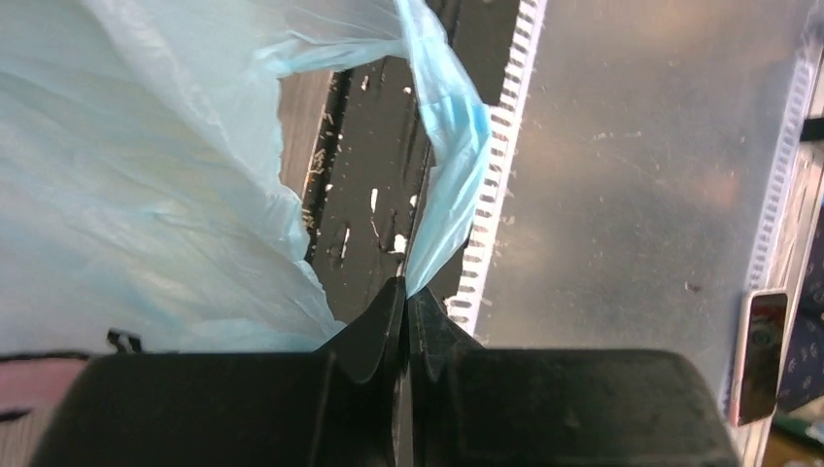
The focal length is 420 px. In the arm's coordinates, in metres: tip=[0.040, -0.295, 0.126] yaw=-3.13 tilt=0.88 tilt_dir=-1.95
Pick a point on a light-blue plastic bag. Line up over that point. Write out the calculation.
Light-blue plastic bag: pixel (146, 175)
Where the gripper would land: (326, 251)
Offset right in the picture ≈ -0.093 m
Offset up in the picture ≈ 0.043 m
Picture right, in the arm's axes = (cos(yaw), sin(yaw)) = (cos(-3.13), sin(-3.13)) = (-1.000, -0.012)
Picture up, in the arm's axes = (-sin(yaw), cos(yaw)) = (0.012, -1.000)
Move = offset right × picture right + offset up × picture up = -0.093 × (-1.000, -0.012) + 0.043 × (0.012, -1.000) = (0.094, -0.042) m
New position = tip + move = (0.040, -0.295) + (0.094, -0.042) = (0.134, -0.337) m
Length of the move = √(0.094² + (-0.042)²) = 0.103 m
Lined up already (within 0.02 m)? 0.103 ≥ 0.02, so no
